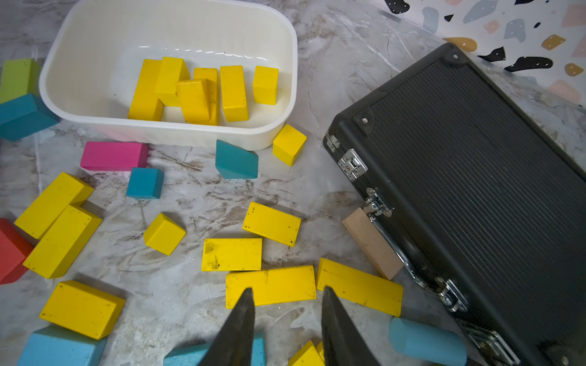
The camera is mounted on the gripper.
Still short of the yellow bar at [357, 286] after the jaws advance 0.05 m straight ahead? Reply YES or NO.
YES.

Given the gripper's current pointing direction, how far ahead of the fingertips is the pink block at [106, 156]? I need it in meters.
0.153 m.

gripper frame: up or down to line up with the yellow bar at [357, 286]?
Down.

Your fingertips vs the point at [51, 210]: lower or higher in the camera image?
Lower.

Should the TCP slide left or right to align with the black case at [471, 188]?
Right.

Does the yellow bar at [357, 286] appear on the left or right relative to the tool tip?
Right.

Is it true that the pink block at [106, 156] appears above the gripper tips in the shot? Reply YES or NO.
YES.

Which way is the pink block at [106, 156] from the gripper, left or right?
Left.

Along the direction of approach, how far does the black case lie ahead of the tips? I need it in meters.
0.121 m.

